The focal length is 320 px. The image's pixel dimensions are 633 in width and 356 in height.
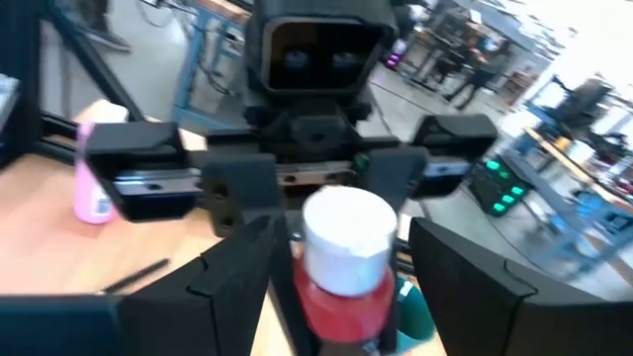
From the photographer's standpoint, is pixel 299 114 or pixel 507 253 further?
pixel 507 253

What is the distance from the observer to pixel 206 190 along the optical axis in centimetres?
12.9

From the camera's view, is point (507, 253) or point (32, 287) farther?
point (507, 253)

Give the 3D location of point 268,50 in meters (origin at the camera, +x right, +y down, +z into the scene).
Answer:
(-0.017, -0.046, 0.117)

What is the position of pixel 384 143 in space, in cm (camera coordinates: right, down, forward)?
(3.4, -1.5, 15.6)

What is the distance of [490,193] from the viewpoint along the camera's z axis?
3.297 m

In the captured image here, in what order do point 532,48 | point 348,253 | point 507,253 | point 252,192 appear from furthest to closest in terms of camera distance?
point 532,48, point 507,253, point 252,192, point 348,253

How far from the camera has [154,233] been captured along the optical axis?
0.443 metres

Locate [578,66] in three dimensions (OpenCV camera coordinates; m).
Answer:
(3.374, -1.392, 4.084)

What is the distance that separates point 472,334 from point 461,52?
5.671 meters

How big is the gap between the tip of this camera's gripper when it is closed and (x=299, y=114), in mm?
58

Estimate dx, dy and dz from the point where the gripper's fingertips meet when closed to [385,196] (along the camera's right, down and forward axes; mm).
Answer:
(20, -9, 31)

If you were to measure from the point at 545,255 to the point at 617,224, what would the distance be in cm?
66.3

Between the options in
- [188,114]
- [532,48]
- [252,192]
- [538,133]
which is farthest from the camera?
[532,48]

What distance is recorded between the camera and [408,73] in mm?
5448

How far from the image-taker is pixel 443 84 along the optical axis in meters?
5.240

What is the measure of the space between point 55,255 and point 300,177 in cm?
36.9

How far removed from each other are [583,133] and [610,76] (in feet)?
4.490

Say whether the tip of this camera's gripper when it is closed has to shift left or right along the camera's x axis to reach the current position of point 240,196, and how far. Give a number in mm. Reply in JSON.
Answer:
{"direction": "left", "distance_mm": 40}

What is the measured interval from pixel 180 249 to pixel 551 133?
391.5cm

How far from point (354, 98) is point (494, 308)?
11.1 cm

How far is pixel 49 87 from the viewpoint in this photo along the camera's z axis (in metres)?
0.432

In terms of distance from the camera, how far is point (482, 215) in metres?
3.198

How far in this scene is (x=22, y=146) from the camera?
0.438m

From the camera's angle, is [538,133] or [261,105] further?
[538,133]

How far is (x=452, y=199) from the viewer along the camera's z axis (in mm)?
3165

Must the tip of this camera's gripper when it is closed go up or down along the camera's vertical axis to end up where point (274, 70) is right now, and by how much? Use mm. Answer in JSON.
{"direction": "up", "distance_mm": 60}
